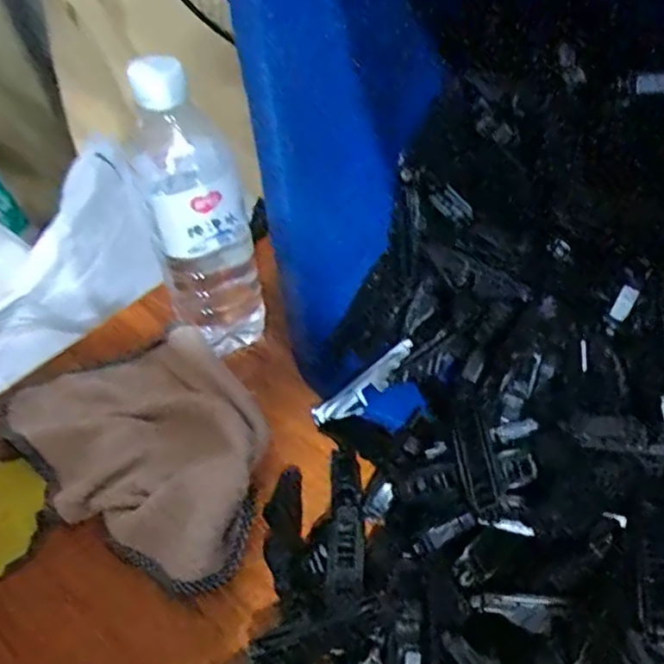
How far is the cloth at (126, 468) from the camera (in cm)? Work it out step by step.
Opposite edges: (76, 370), (215, 588)
Physical size ≈ 16.7 cm
Apparent size = √((215 − 76)² + (588 − 370)²) = 259 px
Focal length ≈ 640 px
Depth = focal length × physical size ÷ apparent size = 640 × 16.7 ÷ 259 = 41.3 cm
